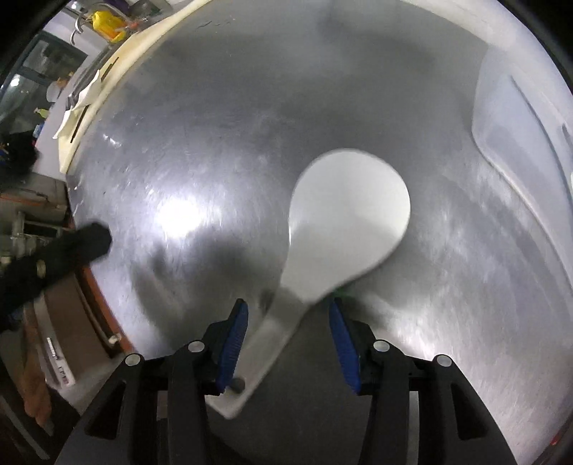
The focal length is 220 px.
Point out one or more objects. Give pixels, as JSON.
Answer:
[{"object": "white rice paddle", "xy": [343, 222]}]

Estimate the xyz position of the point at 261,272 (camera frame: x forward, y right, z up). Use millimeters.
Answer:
(137, -14, -16)

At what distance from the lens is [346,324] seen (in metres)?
0.10

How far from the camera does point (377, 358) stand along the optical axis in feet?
0.22

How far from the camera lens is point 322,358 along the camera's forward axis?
12.3cm

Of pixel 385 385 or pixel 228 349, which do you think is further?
pixel 228 349

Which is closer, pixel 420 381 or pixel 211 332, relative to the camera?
pixel 420 381

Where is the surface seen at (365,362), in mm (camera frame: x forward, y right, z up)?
(70, 30, -43)

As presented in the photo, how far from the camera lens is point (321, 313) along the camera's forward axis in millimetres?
125

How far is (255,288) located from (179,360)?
0.249ft

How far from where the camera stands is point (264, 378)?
0.428ft

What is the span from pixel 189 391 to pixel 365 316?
3.98 inches

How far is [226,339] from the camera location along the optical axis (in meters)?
0.09

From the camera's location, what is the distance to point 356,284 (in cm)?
12.2

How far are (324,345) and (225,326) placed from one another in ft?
0.21

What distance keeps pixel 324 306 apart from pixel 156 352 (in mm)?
153

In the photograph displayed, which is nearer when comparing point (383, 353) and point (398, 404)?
point (398, 404)

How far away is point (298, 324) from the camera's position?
0.420 ft
